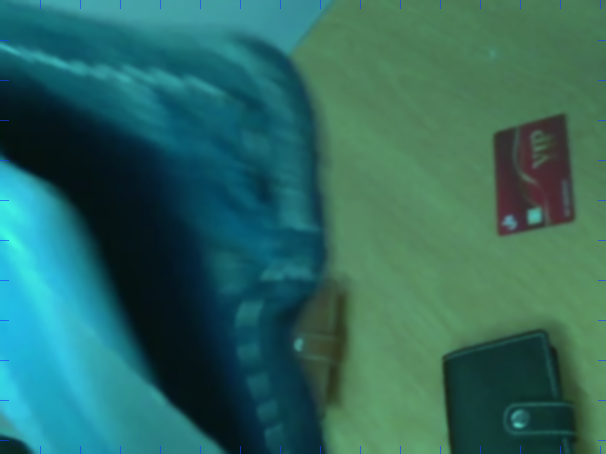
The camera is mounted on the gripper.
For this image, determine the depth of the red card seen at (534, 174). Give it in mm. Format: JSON {"value_mm": 414}
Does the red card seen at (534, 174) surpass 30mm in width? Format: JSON {"value": true}
